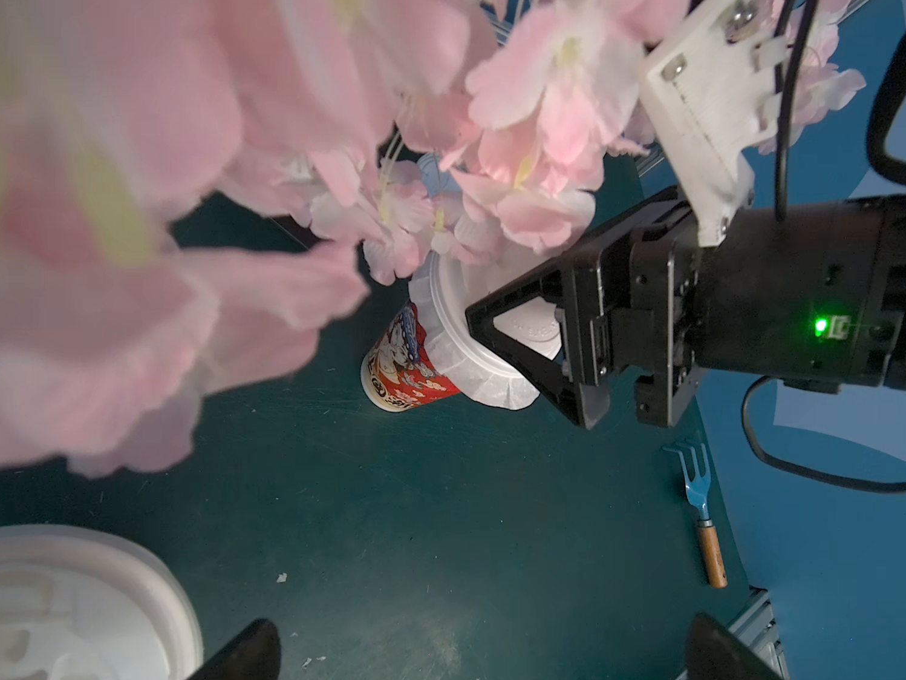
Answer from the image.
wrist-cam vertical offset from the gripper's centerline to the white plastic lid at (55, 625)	down 0.7 in
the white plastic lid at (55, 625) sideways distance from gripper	left 4.7 in
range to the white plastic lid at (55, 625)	4.4 in
